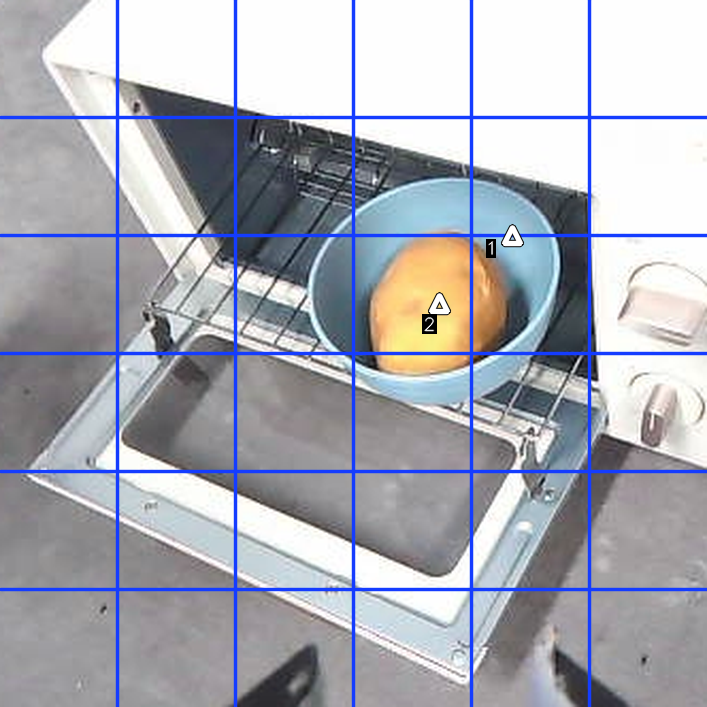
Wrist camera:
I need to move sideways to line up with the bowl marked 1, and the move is 4 cm to the right.
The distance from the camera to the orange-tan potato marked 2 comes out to 45 cm.
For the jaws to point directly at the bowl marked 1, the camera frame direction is up.
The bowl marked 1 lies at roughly 47 cm from the camera.
